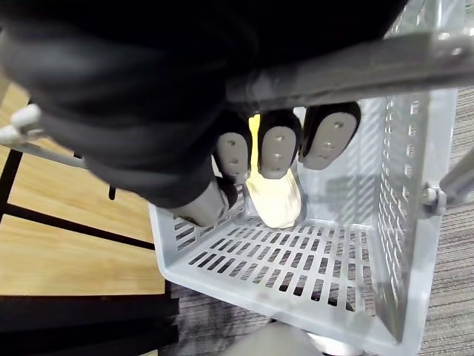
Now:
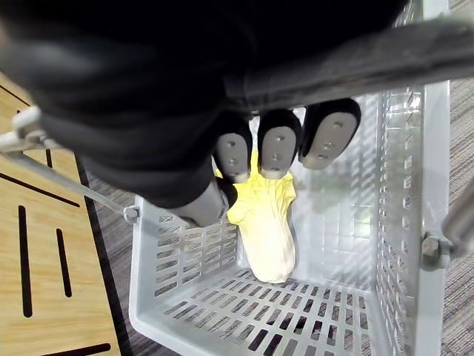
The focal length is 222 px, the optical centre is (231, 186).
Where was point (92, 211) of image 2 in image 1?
hidden
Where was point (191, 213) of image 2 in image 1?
on the gripper
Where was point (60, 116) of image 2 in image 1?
on the gripper
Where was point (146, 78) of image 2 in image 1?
on the gripper
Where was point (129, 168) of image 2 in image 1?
on the gripper
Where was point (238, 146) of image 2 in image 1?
on the gripper
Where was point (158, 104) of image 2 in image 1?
on the gripper
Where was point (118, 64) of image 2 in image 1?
on the gripper
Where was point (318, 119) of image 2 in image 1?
on the gripper
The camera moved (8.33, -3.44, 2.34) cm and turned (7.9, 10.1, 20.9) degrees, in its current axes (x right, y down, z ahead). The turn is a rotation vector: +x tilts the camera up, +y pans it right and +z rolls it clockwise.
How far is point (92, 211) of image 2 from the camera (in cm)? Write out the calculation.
In image 1: hidden, so can't triangulate
Estimated depth ≈ 90.0 cm
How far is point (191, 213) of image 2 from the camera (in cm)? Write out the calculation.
In image 1: it moves with the camera, so can't triangulate
Estimated depth ≈ 9.5 cm
